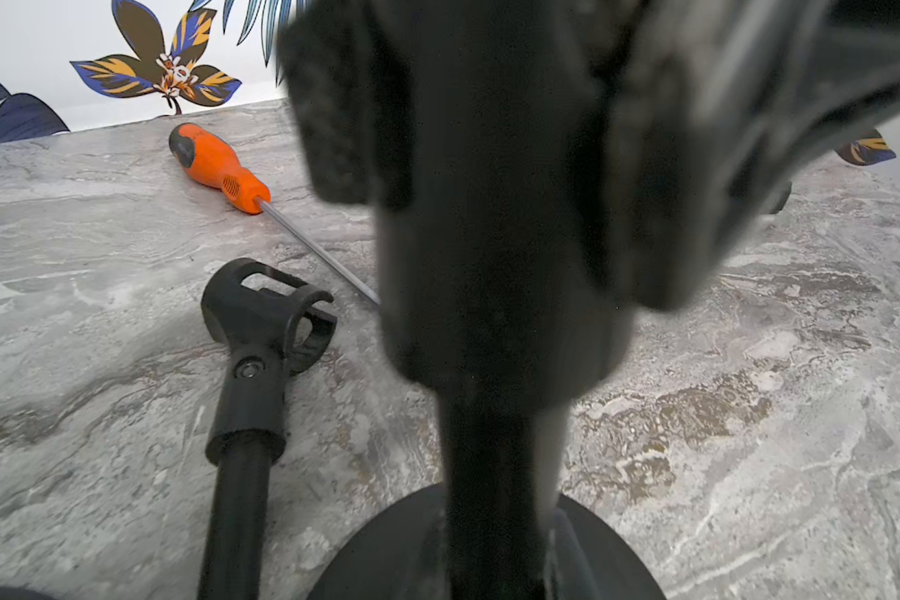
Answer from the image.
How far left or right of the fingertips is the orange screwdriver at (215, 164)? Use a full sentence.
With respect to the gripper tips, the lateral displacement of the orange screwdriver at (215, 164) is 7.5 in left.
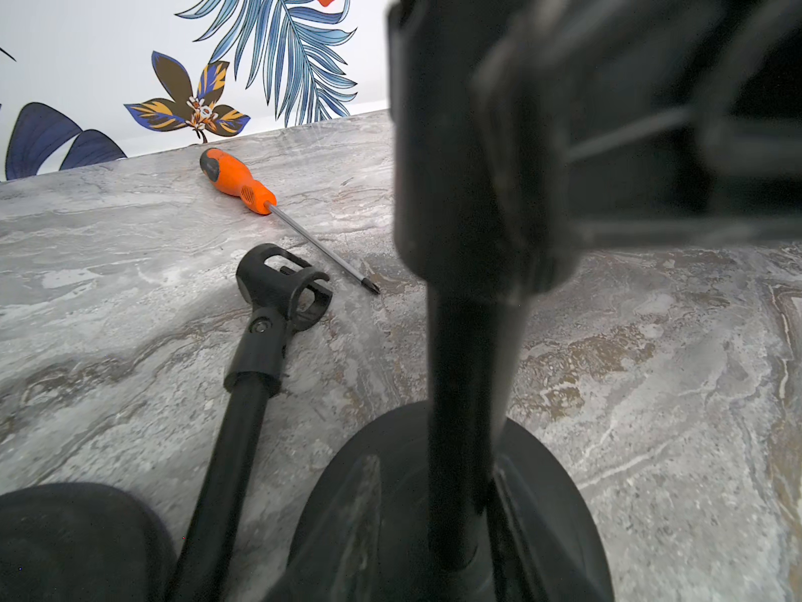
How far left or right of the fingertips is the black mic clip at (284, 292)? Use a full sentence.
With respect to the gripper tips, the lateral displacement of the black mic clip at (284, 292) is 3.3 in left.
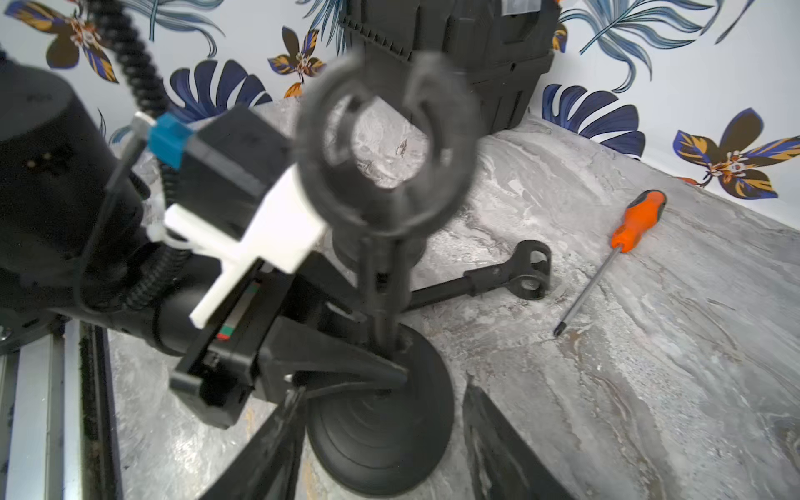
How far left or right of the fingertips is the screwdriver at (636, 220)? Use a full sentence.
With respect to the gripper tips, the lateral displacement of the screwdriver at (636, 220) is 11.6 in right.
